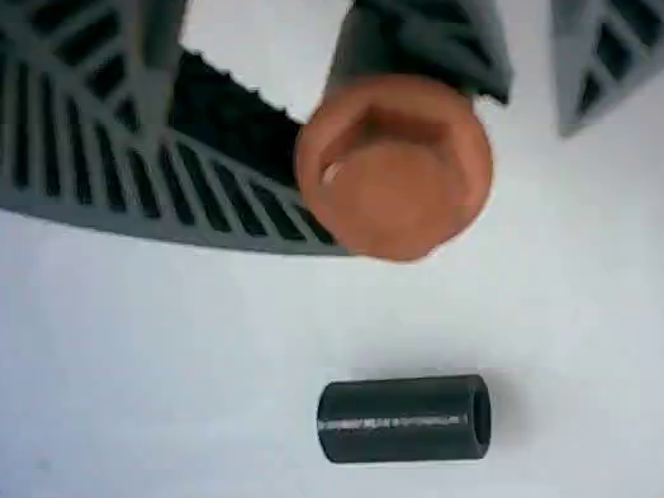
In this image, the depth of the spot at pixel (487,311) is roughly 25.0 cm.
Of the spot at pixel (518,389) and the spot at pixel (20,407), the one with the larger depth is the spot at pixel (518,389).
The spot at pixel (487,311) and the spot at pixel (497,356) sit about 2.0 cm from each other.
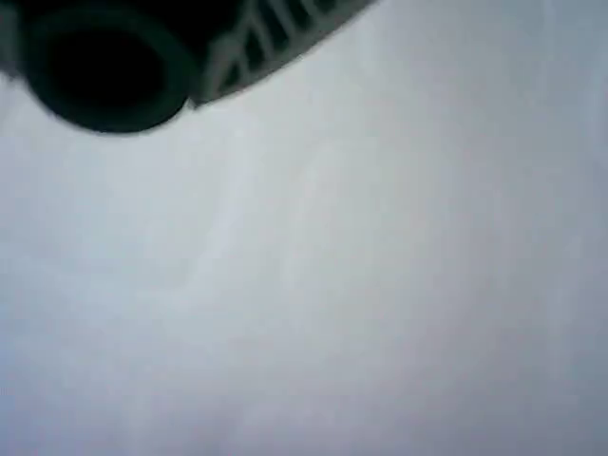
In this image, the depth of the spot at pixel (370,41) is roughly 20.5 cm.
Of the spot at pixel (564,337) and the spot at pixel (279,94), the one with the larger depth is the spot at pixel (564,337).
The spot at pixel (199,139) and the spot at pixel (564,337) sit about 23.4 cm from each other.
